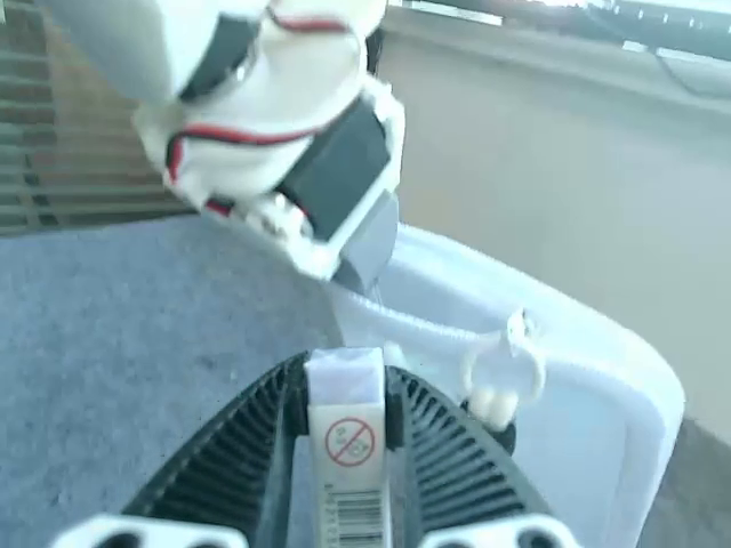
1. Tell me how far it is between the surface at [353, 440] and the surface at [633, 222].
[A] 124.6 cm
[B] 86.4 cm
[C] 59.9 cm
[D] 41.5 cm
D
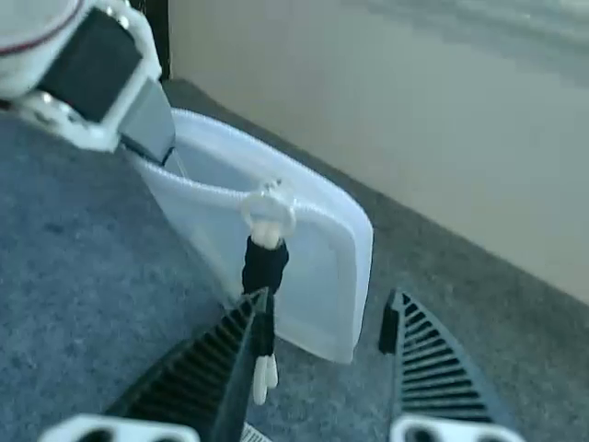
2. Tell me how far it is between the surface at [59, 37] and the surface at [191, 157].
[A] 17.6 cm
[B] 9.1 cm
B
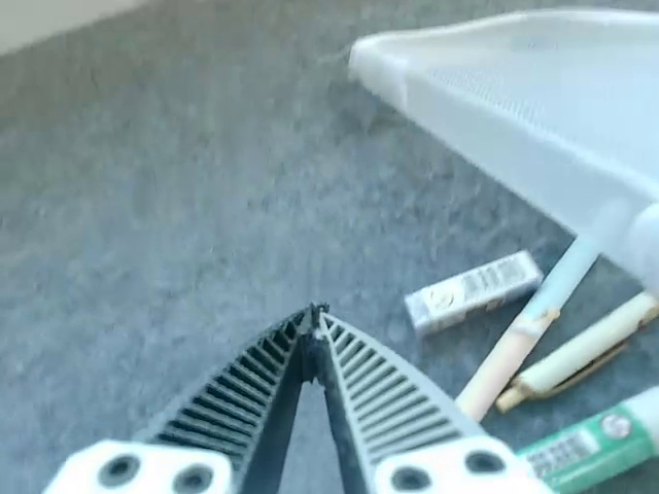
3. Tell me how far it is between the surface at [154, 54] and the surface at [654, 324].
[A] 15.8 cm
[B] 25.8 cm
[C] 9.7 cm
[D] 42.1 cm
D
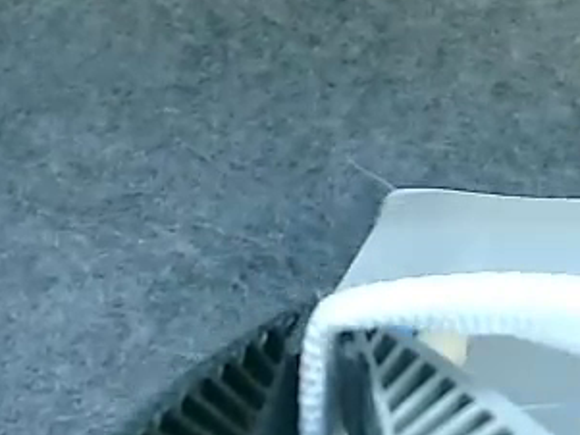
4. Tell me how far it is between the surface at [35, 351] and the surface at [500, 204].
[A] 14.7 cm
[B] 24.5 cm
A
